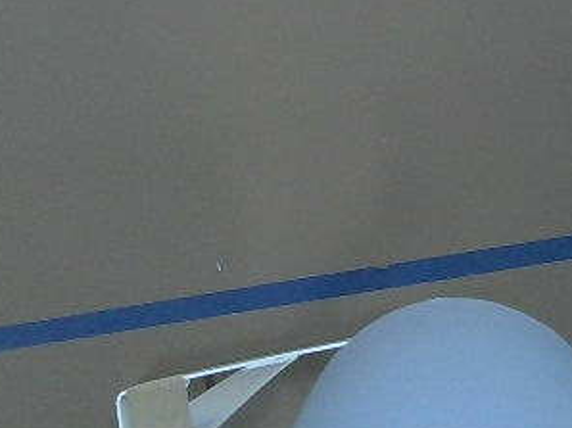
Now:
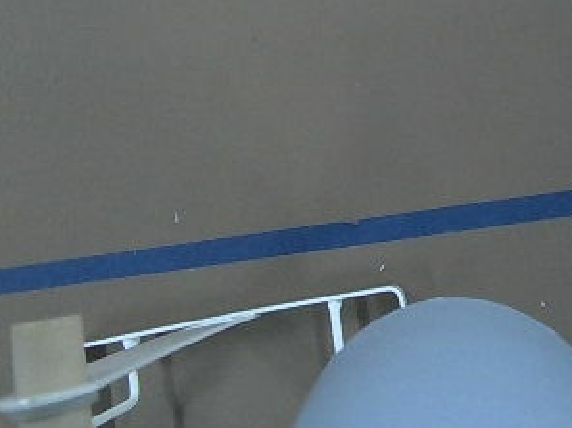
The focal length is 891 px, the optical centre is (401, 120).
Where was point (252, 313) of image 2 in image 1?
[293, 355]
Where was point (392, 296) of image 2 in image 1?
hidden
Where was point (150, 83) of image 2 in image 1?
[192, 142]
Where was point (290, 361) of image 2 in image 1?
hidden
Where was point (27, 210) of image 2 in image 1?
[80, 262]
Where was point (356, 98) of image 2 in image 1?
[383, 152]
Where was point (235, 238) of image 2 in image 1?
[274, 285]
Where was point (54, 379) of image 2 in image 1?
out of view
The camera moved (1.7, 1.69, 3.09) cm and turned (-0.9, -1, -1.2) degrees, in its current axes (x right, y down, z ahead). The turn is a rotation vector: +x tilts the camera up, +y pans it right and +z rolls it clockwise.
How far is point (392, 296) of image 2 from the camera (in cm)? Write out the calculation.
In image 1: hidden, so can't triangulate
Depth by eye ≈ 34.6 cm
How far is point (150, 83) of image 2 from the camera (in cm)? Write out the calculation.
In image 1: (192, 142)
Lens distortion: small
With the camera's turn undone = (192, 142) rotated by (0.9, 1, 1.2) degrees = (208, 124)
Shift in x = 208 - 150 = 58 px
Pixels from centre = 208 - 401 = -193 px
Depth = (focal length · move right - pixels from centre · move ahead) / shift = (891 · 1.7 - (-193) · 3.09) / 58 = (1514.7 - (-596.37)) / 58 = 2111.07 / 58 = 36.4 cm
